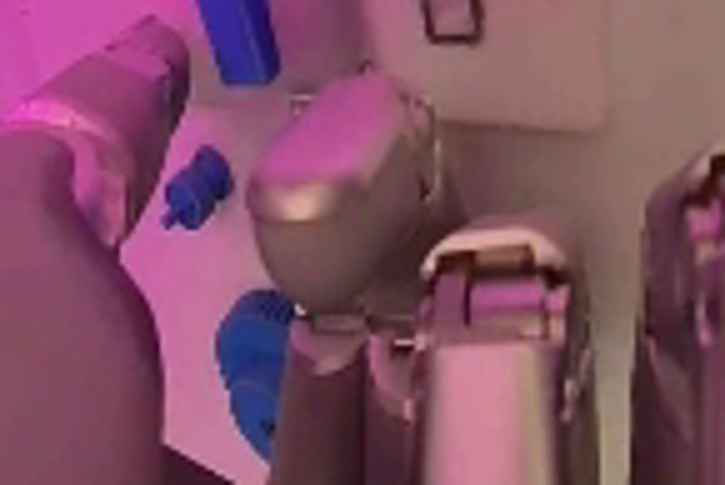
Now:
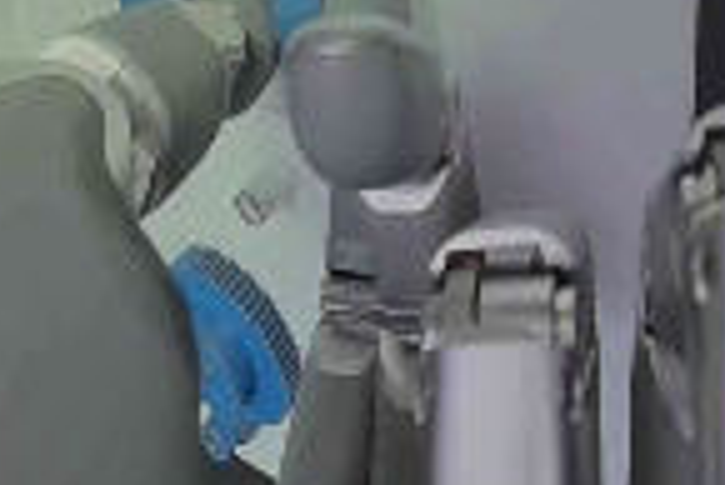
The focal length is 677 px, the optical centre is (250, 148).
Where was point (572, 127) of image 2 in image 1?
out of view
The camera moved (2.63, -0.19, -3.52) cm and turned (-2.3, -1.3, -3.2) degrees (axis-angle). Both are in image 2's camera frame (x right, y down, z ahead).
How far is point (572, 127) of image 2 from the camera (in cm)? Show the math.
In image 1: out of view, so can't triangulate
Depth by eye ~ 12.8 cm
